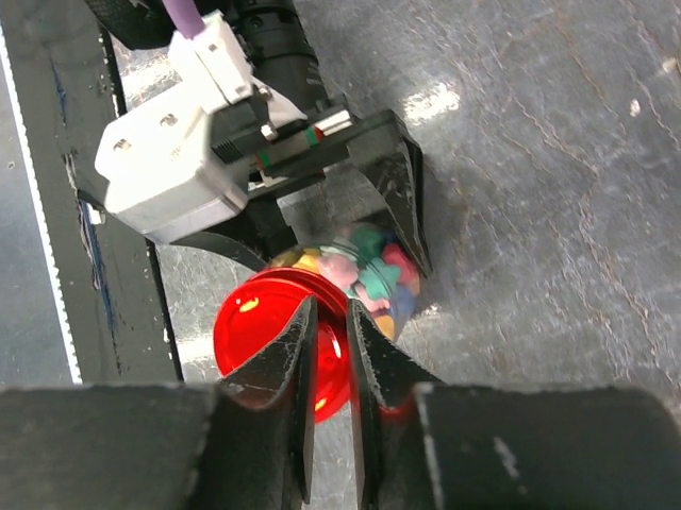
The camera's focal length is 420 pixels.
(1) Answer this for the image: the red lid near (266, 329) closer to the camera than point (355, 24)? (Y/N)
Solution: Y
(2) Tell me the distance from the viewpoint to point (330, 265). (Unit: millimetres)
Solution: 223 millimetres
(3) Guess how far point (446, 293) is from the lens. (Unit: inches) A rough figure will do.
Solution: 11 inches
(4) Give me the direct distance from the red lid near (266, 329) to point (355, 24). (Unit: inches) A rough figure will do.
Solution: 9 inches
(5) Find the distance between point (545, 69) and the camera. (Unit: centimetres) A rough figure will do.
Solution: 24 centimetres
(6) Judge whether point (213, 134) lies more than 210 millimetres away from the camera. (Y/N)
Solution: N
